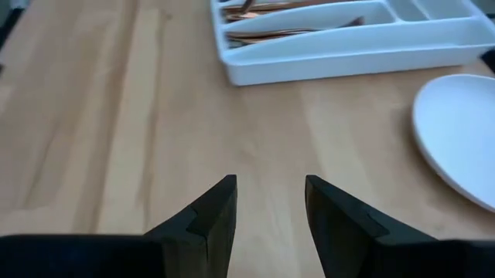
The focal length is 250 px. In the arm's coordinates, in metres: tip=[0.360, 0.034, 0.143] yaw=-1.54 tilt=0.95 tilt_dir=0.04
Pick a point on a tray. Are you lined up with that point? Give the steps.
Tray: at (418, 34)
Where the gripper would land if lowered straight down: (262, 248)
Error right in the picture ≈ 0.236 m
Error up in the picture ≈ 0.286 m
Picture right, in the arm's axes = (cos(yaw), sin(yaw)) = (cos(-1.54), sin(-1.54)) = (0.031, -1.000)
Picture up, in the arm's axes = (-sin(yaw), cos(yaw)) = (1.000, 0.031)
Move = error right * picture right + error up * picture up = 0.236 * (0.031, -1.000) + 0.286 * (1.000, 0.031) = (0.293, -0.227) m
Goal = tip + move = (0.360, 0.034) + (0.293, -0.227) = (0.653, -0.193) m
Length of the move = sqrt(0.293^2 + (-0.227)^2) = 0.371 m
Lined up (within 0.02 m)? 0.371 >= 0.02, so no
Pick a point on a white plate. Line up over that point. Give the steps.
White plate: at (454, 103)
Where the gripper would land if lowered straight down: (262, 248)
Error right in the picture ≈ 0.252 m
Error up in the picture ≈ 0.173 m
Picture right, in the arm's axes = (cos(yaw), sin(yaw)) = (cos(-1.54), sin(-1.54)) = (0.031, -1.000)
Picture up, in the arm's axes = (-sin(yaw), cos(yaw)) = (1.000, 0.031)
Move = error right * picture right + error up * picture up = 0.252 * (0.031, -1.000) + 0.173 * (1.000, 0.031) = (0.181, -0.247) m
Goal = tip + move = (0.360, 0.034) + (0.181, -0.247) = (0.541, -0.213) m
Length of the move = sqrt(0.181^2 + (-0.247)^2) = 0.306 m
Lined up before the move (within 0.02 m)? 0.306 >= 0.02, so no
